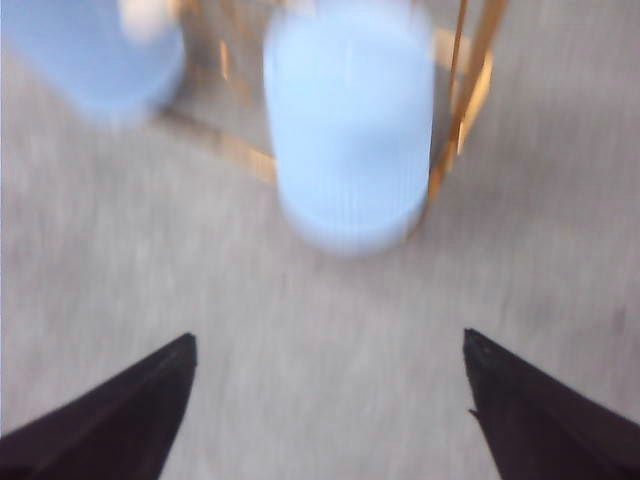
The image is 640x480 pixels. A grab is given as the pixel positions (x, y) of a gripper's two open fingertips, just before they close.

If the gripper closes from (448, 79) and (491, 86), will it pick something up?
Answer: Yes

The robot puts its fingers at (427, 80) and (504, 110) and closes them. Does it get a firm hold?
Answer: Yes

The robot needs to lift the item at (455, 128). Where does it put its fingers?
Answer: [[441, 77], [496, 98]]

